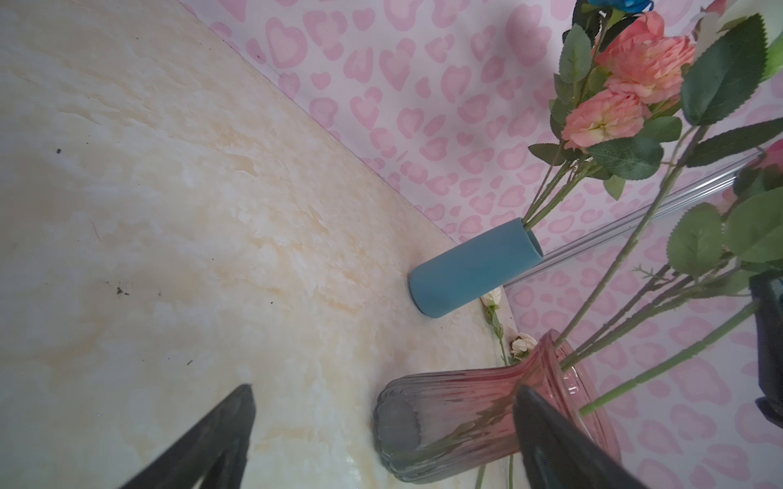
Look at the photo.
Along the direction of approach, how far does the leaf at pixel 694,248 lie ahead of the tips (cm)? 13 cm
How far to the side of the end effector does the smooth blue vase at pixel 450,280 lie (cm)? right 12 cm
how far is the smooth blue vase at pixel 450,280 in front of gripper along the direction its pointing
Measure in cm. 32 cm
Must the end effector translate rightward to align with the leaf at pixel 694,248? yes
